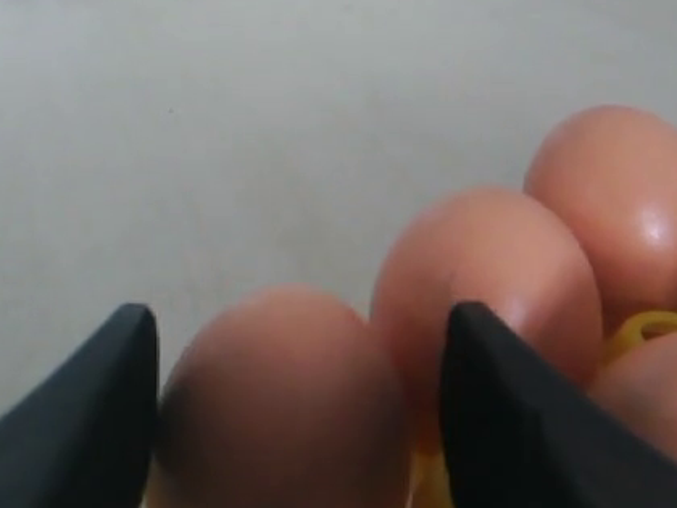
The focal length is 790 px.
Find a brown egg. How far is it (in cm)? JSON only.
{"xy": [282, 462], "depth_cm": 10.3}
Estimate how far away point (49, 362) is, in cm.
23.9
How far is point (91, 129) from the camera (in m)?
0.372
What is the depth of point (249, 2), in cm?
49.6
